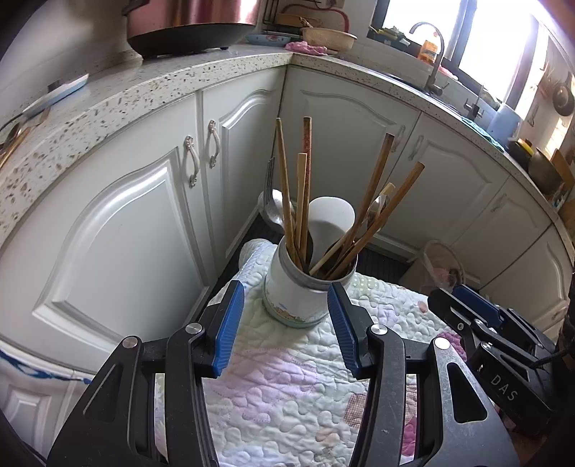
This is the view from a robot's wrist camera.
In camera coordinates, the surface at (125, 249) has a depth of 269 millimetres.
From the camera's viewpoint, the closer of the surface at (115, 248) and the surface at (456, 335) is the surface at (115, 248).
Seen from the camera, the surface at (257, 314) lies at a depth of 295 millimetres.
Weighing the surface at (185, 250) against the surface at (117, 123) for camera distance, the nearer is the surface at (117, 123).
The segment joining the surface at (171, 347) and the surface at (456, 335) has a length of 469 millimetres.
